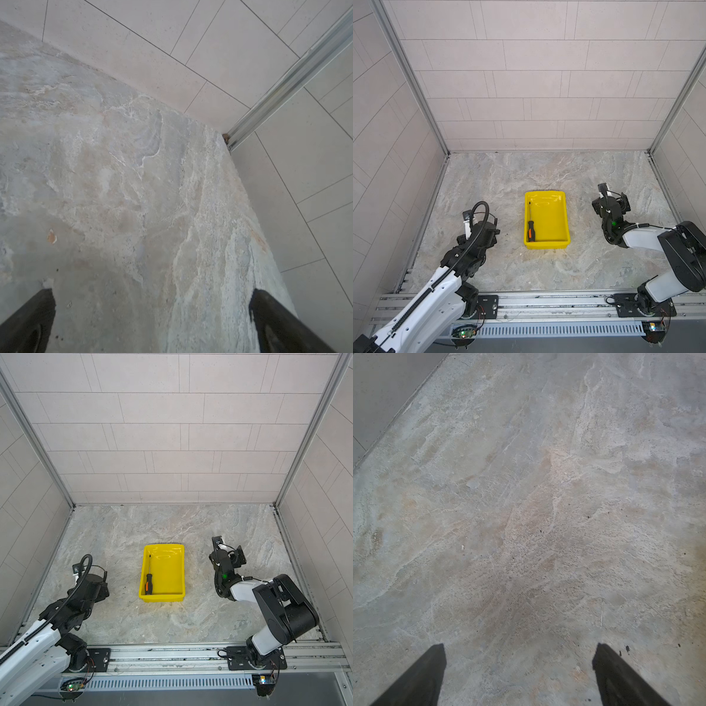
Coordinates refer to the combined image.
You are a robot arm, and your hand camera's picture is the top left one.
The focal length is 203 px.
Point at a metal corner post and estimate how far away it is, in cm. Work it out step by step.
Pixel: (311, 62)
Edges: (303, 55), (319, 71)
Apparent size = sqrt((319 - 303)^2 + (71 - 55)^2) = 23 px
Physical size: about 4.5 cm
Distance = focal length * physical size / apparent size = 203 * 4.5 / 23 = 39.7 cm
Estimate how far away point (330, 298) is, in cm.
31.2
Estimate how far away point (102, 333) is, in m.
0.158
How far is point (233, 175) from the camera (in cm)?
41.6
